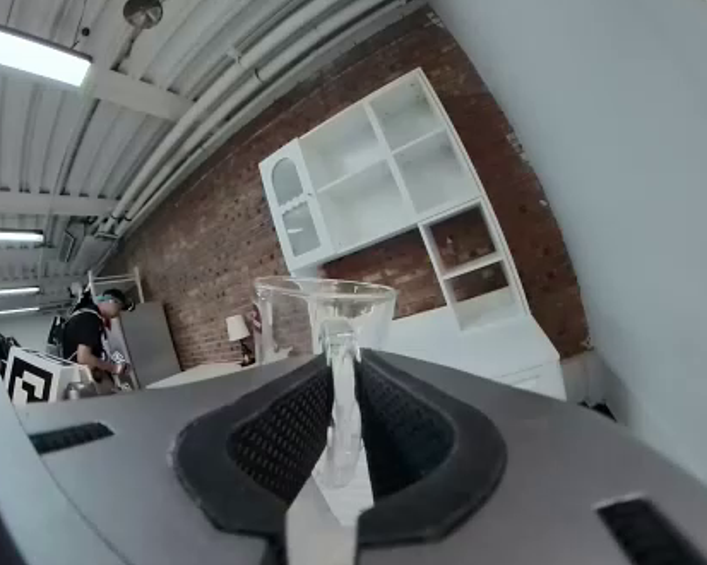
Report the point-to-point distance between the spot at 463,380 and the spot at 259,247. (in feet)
~6 ft
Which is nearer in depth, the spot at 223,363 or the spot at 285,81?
the spot at 285,81
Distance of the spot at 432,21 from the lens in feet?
~3 ft
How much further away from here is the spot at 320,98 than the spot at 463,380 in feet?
~4 ft
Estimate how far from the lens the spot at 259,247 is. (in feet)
~6 ft
